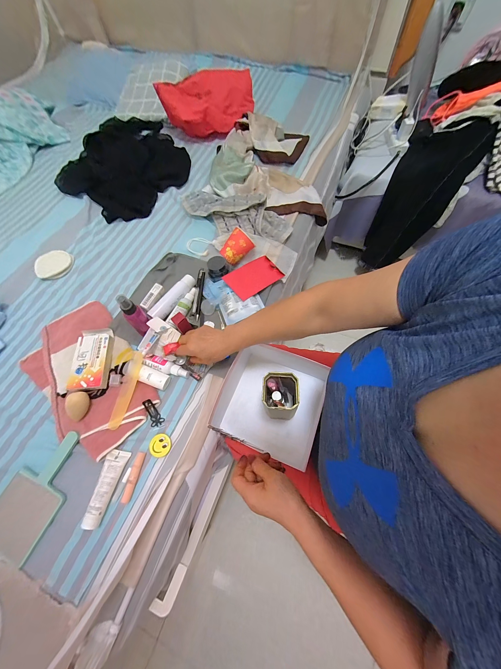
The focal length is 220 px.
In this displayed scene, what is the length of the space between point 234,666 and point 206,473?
2.178ft

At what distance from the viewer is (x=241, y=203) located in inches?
27.37

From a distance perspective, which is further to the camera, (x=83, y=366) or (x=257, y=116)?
(x=257, y=116)

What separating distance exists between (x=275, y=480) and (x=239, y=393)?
23.1 centimetres

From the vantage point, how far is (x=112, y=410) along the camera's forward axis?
47.8 centimetres

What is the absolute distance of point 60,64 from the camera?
3.792ft

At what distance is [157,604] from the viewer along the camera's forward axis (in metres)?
0.512

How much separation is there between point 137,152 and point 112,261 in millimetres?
452

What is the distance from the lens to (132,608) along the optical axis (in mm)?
387

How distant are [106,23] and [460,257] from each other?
7.588 ft

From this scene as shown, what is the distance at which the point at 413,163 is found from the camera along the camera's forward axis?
87.5 centimetres

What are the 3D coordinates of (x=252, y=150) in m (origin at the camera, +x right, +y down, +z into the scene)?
(0.007, -0.665, 0.815)

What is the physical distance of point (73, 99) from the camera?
1083mm

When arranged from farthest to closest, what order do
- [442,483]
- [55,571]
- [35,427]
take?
[35,427], [55,571], [442,483]

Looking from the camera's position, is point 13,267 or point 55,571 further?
point 13,267

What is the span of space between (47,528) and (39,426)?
191 millimetres

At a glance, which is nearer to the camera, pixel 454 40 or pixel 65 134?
pixel 65 134

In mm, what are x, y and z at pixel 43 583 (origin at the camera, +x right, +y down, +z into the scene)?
(-354, 424, 383)

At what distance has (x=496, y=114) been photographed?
0.793 m

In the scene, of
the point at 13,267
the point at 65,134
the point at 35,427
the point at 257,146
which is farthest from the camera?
the point at 65,134

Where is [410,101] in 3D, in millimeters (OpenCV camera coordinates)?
(767, -1117, 1076)

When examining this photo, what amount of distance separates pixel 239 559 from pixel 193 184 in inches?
52.84

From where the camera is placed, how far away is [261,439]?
489 millimetres
